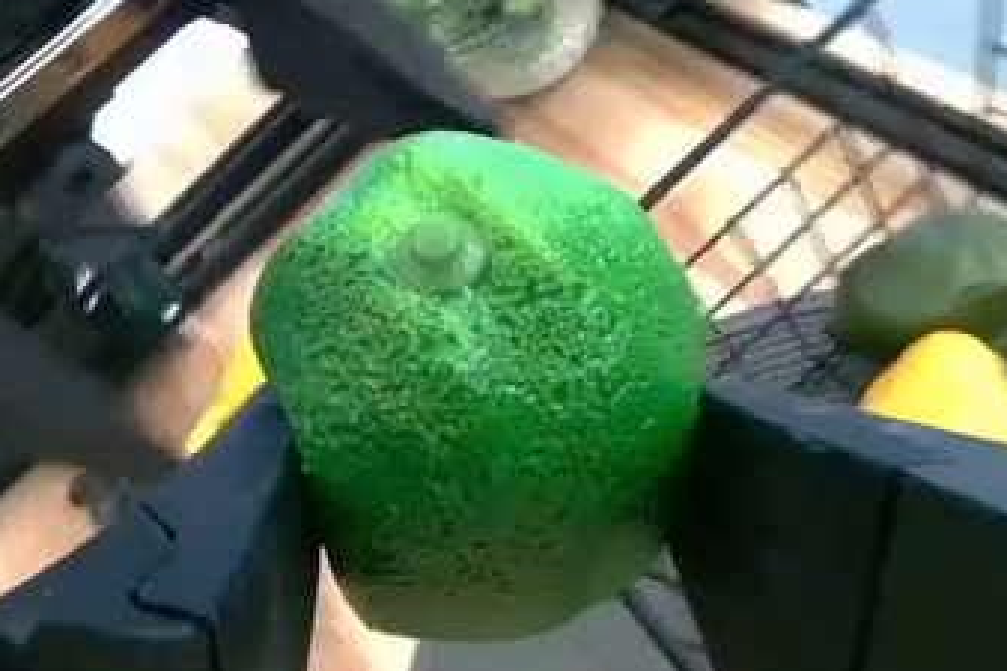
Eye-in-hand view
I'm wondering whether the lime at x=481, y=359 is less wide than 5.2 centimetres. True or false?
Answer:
true
